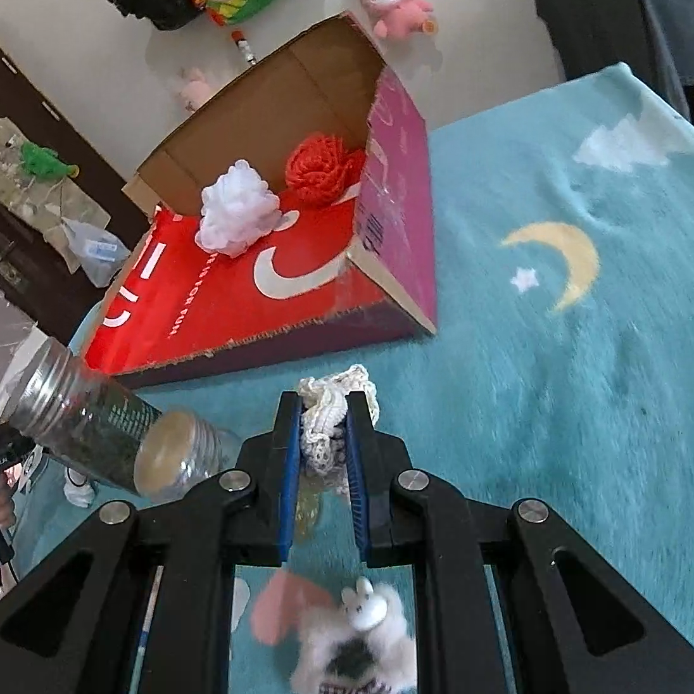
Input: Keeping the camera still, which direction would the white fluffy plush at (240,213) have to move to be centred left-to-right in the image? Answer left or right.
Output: Right
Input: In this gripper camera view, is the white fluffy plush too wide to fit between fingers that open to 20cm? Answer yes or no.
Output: No
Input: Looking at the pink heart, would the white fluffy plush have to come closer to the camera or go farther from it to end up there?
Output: Closer
